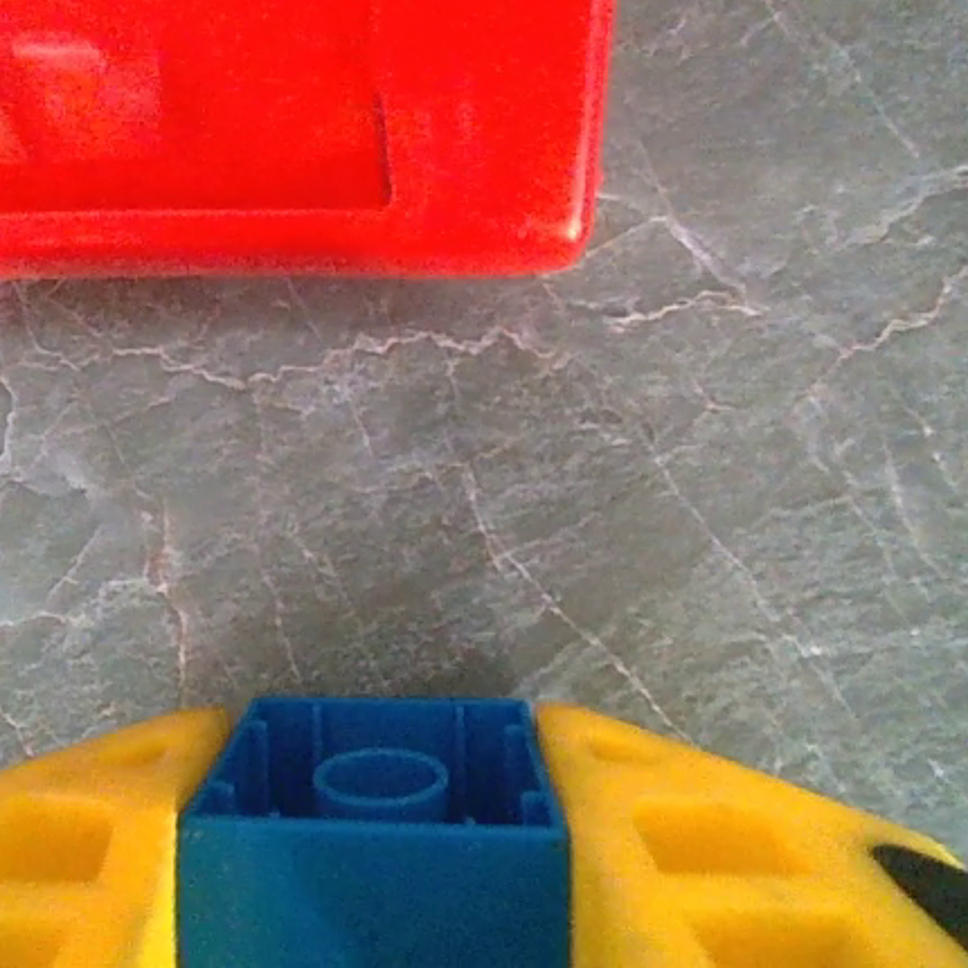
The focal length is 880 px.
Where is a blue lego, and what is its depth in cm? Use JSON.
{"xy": [361, 834], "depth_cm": 6.9}
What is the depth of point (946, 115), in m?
0.092
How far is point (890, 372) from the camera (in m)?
0.093
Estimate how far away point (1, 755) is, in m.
0.109
